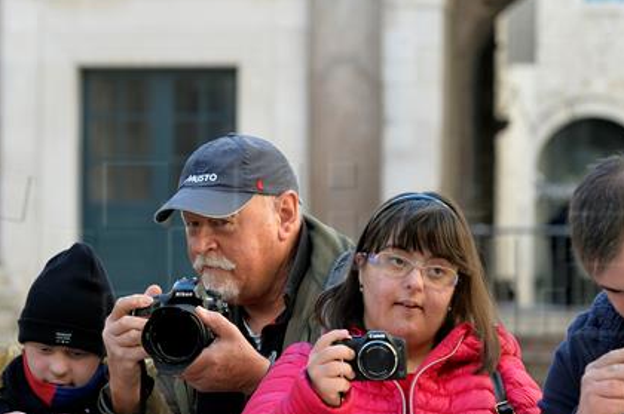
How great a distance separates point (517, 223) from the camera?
79.8 metres

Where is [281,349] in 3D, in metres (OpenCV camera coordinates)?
(-0.08, 0.35, 8.51)

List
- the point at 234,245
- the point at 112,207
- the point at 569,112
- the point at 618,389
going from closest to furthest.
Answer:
1. the point at 618,389
2. the point at 234,245
3. the point at 112,207
4. the point at 569,112

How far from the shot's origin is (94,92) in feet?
111

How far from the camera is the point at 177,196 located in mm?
8410

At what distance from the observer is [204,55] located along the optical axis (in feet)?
109

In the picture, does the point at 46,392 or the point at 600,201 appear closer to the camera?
the point at 600,201

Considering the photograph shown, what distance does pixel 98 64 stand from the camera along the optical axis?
33298 millimetres

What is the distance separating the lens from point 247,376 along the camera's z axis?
8.09 m

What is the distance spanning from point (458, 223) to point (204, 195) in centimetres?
94

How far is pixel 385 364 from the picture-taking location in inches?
278

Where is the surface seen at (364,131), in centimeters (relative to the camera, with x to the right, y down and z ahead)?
(49, -71, 3235)

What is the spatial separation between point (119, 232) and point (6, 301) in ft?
36.2

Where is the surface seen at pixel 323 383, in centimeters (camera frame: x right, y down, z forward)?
(2, 36, 708)

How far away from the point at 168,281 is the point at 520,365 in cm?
620

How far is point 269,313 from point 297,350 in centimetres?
83

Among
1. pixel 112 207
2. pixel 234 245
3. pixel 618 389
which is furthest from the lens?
pixel 112 207

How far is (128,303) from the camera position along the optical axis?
784 cm

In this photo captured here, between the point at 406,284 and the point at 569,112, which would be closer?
the point at 406,284

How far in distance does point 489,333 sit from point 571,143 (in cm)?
7107

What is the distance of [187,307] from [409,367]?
1.69 ft

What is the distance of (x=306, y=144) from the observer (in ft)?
108

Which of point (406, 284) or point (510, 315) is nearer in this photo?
point (406, 284)
